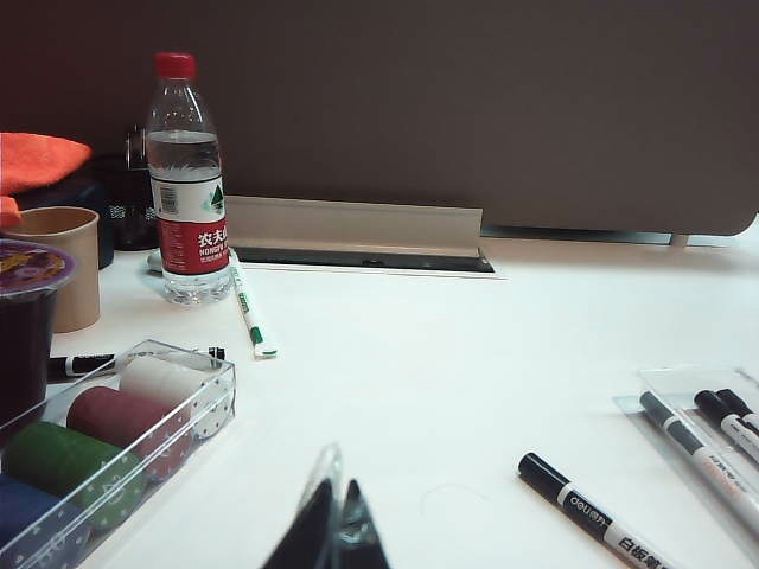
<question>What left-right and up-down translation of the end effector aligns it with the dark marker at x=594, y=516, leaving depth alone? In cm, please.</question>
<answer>right: 12.3 and down: 18.1</answer>
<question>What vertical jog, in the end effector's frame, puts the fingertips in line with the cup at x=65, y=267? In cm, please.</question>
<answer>down: 6.9</answer>
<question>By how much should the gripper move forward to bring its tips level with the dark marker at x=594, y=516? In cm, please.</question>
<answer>14.0</answer>
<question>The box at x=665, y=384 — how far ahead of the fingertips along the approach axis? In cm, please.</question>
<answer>30.0</answer>
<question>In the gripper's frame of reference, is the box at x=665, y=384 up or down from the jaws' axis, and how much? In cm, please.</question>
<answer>down: 21.7</answer>
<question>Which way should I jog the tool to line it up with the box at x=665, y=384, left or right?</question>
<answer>right</answer>
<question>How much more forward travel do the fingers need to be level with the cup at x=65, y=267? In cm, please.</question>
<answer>22.5</answer>
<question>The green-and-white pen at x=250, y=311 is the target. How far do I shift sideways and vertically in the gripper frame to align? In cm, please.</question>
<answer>left: 12.7 and down: 19.1</answer>
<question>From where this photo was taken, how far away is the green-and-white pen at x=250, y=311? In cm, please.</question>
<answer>51.4</answer>
